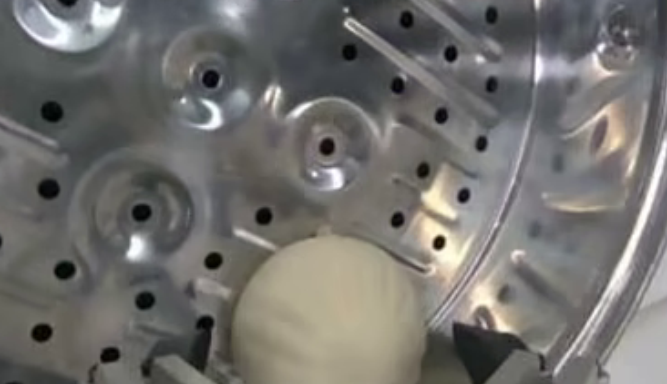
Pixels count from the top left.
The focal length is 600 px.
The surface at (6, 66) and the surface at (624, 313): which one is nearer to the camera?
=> The surface at (6, 66)
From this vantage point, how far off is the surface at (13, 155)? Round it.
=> 18 cm
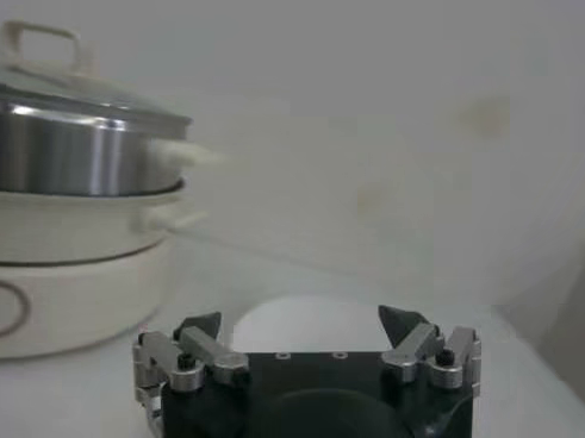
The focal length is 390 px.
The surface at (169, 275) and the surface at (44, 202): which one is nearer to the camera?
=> The surface at (44, 202)
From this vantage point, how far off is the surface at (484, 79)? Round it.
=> 63 cm
